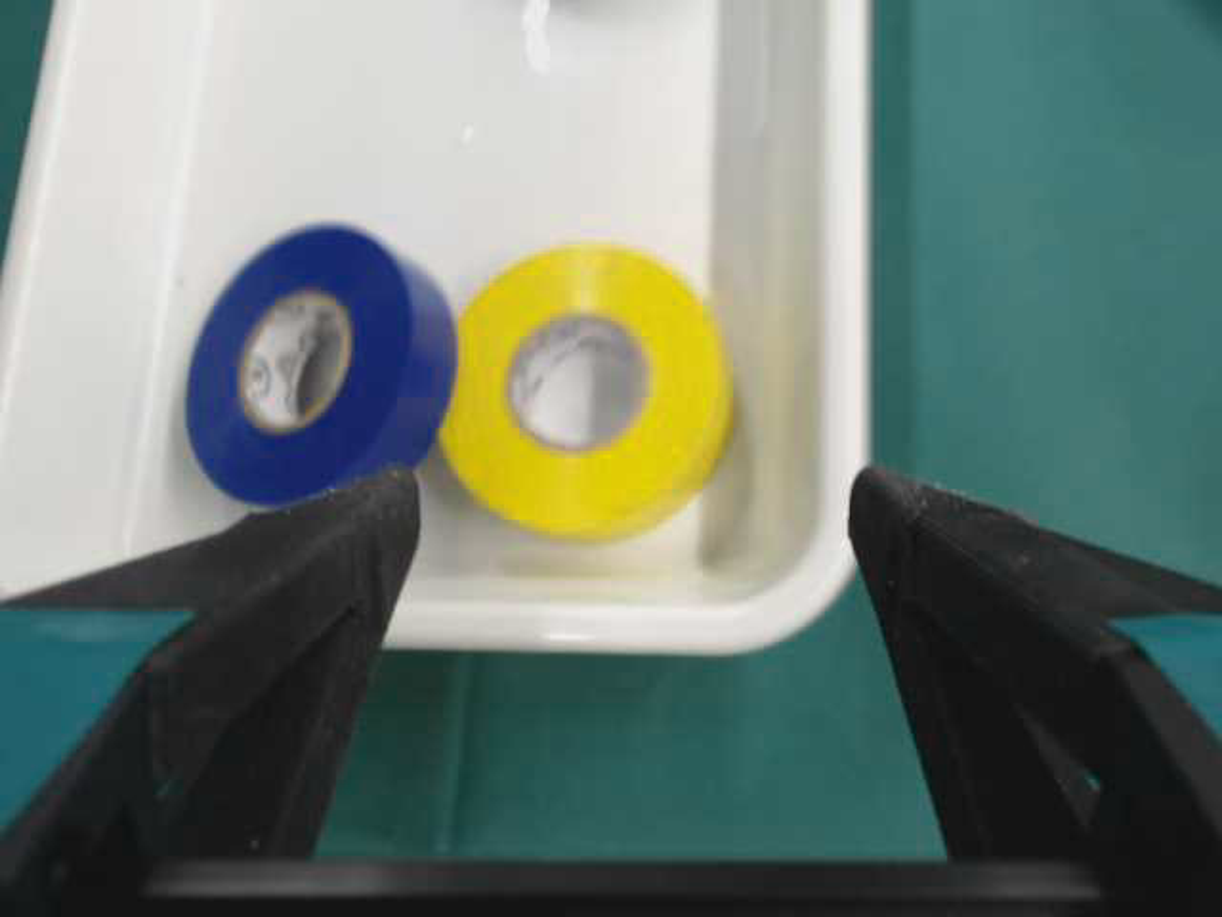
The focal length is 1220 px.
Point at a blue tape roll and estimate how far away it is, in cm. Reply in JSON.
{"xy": [379, 421], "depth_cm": 28.6}
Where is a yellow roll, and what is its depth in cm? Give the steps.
Position in the image: (579, 297)
Opposite edges: (567, 538), (614, 247)
Span in the image = sqrt((614 - 567)**2 + (538 - 247)**2) = 295 px
Actual span ~ 7.4 cm
Depth = focal length * actual span / span in the image = 1220 * 7.4 / 295 = 30.6 cm
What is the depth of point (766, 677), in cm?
29.2
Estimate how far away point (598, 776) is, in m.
0.293
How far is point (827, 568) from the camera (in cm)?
25.6
